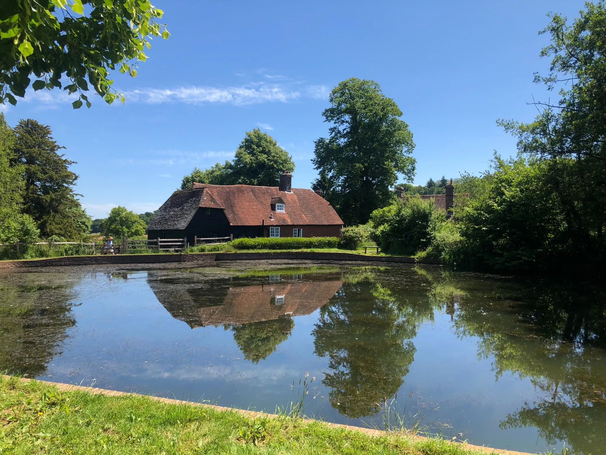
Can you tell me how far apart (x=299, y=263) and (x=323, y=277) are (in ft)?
25.8

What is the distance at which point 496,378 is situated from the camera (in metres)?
6.94

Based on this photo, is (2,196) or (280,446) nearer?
(280,446)

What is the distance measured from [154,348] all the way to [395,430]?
565 cm

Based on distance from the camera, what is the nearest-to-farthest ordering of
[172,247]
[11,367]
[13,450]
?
[13,450]
[11,367]
[172,247]

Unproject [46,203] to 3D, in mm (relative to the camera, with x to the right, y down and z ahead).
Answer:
(-25314, -2381, 37906)

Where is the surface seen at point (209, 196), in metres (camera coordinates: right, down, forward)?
(-8.82, -2.93, 36.06)

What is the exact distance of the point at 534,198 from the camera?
65.5 ft

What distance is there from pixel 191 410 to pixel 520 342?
7.73 meters

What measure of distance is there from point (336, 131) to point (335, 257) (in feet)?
70.1

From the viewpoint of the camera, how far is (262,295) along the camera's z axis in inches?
562

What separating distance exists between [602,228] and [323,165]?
104ft

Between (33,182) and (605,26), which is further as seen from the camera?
(33,182)

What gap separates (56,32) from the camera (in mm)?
4129

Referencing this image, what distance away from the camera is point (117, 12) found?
4.24 metres

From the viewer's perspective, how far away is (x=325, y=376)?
6.70 metres

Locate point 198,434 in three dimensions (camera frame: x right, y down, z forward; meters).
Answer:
(-1.07, 2.10, 3.90)

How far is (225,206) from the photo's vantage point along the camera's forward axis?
3653cm

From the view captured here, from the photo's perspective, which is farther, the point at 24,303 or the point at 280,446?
the point at 24,303

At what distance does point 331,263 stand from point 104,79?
2421cm

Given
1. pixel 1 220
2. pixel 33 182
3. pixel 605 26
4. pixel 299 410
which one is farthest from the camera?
pixel 33 182

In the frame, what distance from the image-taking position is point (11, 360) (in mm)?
7137

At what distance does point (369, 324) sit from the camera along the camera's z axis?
400 inches
